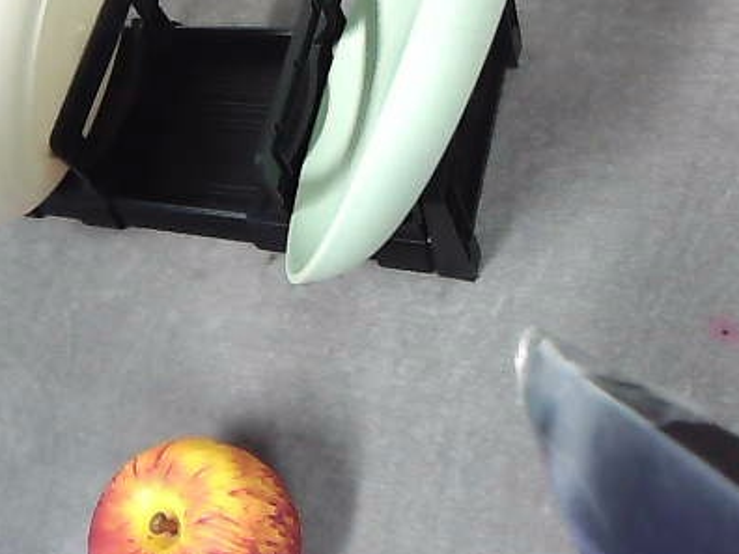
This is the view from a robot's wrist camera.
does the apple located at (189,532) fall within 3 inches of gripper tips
no
